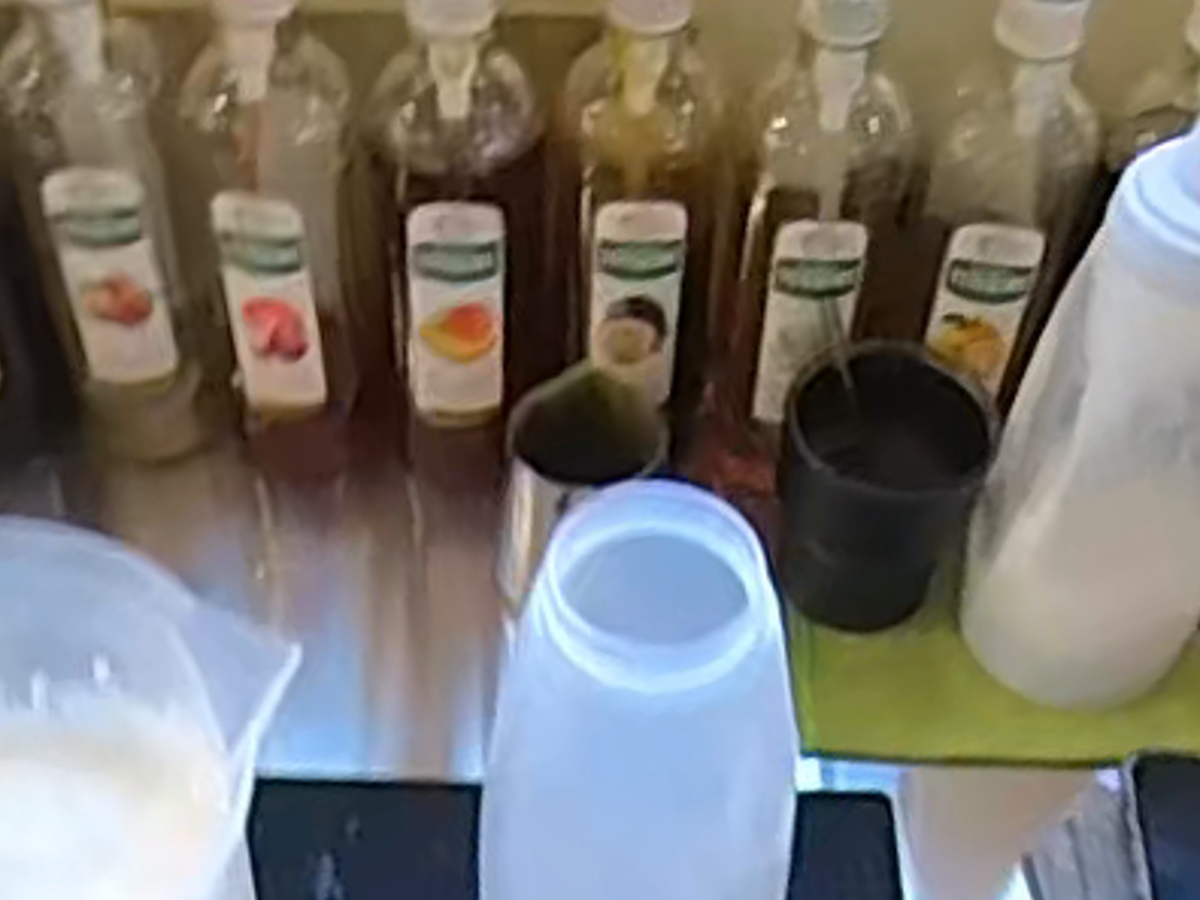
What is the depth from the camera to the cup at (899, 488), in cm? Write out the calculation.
Edges: (881, 342), (881, 632)
True span across the view ≈ 12.4 cm
Span in the image = 632 - 342 = 290 px
Focal length ≈ 1700 px
Distance from the camera = focal length × true span / span in the image = 1700 × 12.4 / 290 = 72.7 cm
